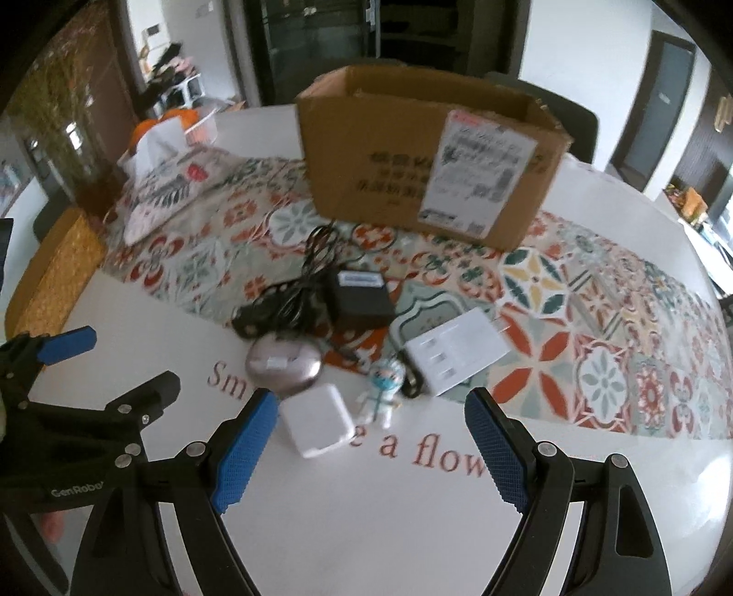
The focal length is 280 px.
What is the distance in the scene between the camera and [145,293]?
273 millimetres

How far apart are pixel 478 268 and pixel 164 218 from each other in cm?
43.5

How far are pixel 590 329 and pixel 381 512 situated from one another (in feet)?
0.891

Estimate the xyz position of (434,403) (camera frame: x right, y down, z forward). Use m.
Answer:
(0.050, 0.069, 0.211)

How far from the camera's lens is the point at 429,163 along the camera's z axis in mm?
214

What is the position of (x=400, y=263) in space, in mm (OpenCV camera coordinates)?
(30, -52, 279)

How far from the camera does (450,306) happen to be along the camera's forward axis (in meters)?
0.254

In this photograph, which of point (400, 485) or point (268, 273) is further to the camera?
point (268, 273)

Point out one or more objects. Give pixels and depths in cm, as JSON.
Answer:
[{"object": "cardboard box", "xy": [426, 151], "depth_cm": 20.5}, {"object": "black adapter", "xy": [359, 298], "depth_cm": 21.7}, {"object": "table", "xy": [366, 527], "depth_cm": 16.4}]

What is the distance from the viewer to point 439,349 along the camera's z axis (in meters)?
0.216

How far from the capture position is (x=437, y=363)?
0.210 metres

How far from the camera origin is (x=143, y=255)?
12.10 inches

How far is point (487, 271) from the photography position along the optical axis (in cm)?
27.5

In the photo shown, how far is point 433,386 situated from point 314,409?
8.8 cm

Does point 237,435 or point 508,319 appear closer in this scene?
point 237,435

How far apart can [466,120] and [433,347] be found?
0.182 meters

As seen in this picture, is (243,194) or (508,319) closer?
(508,319)

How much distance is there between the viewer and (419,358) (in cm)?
21.2
